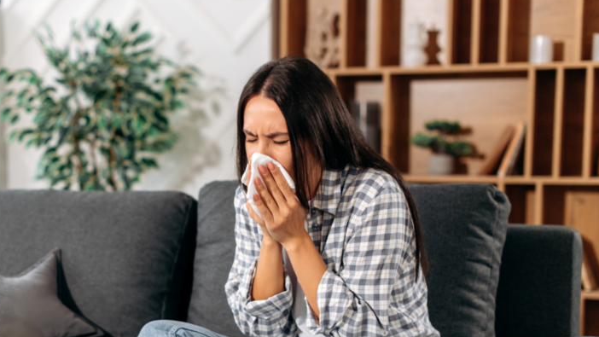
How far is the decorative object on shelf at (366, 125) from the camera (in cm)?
305.9
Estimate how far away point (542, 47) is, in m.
2.74
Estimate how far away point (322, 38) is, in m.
3.14
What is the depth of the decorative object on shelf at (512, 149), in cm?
278.7
